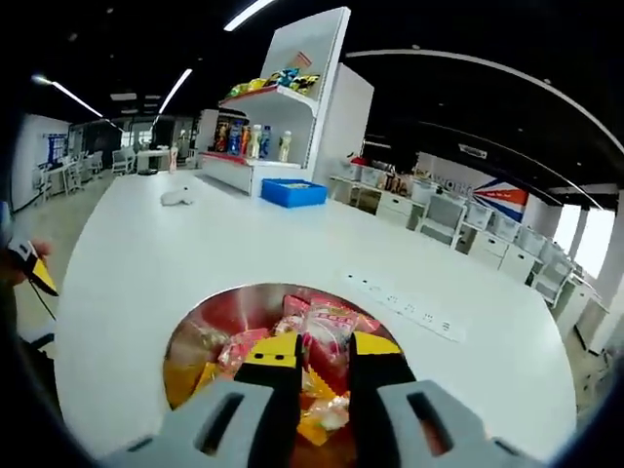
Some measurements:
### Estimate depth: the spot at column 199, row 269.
34.1 cm

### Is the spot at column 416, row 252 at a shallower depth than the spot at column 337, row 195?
Yes

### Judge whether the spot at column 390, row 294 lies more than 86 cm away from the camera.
No

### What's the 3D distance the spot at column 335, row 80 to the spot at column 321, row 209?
248.6 cm

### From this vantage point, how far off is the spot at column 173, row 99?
397.6 cm

